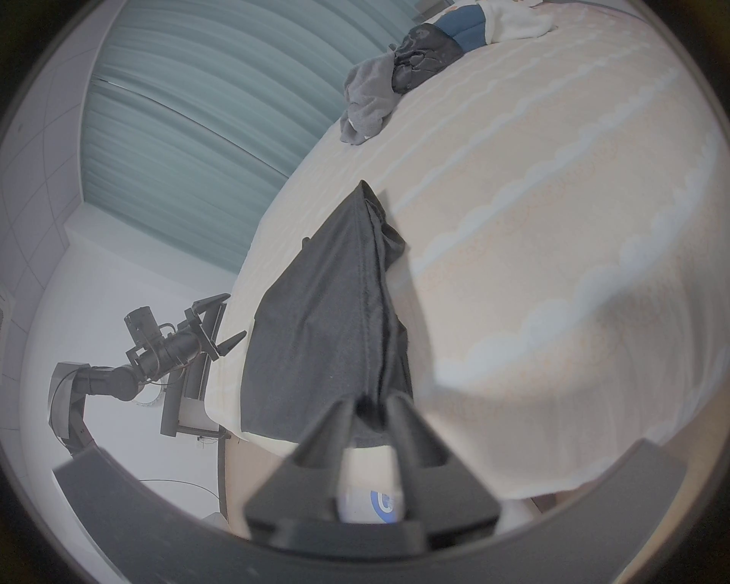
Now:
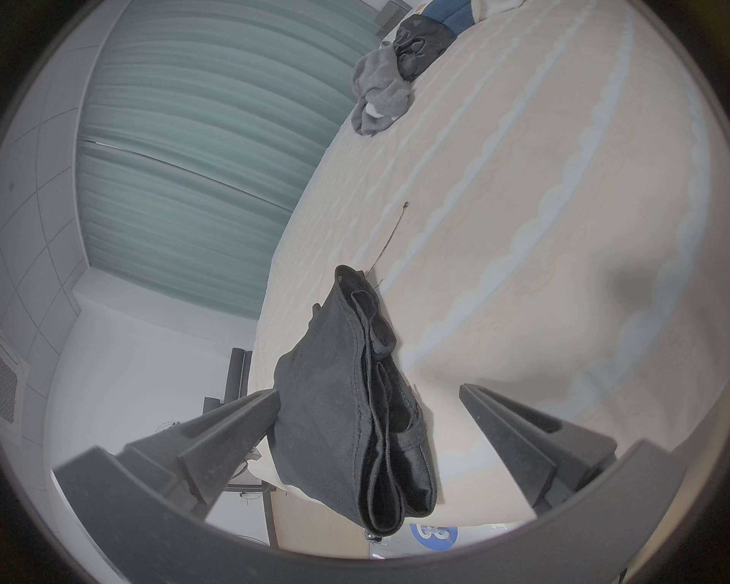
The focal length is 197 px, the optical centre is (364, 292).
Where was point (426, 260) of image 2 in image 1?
hidden
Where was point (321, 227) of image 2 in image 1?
[292, 219]
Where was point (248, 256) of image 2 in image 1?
[239, 213]
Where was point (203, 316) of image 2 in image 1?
[187, 264]
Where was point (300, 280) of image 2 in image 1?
[268, 262]
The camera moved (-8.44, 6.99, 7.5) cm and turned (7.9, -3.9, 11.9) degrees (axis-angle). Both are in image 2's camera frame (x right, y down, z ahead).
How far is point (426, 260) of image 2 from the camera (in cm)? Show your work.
In image 1: hidden, so can't triangulate
Depth ≈ 15.4 cm
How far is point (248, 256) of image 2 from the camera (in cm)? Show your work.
In image 1: (239, 213)
Lens distortion: too large to triangulate
Depth ≈ 177.7 cm
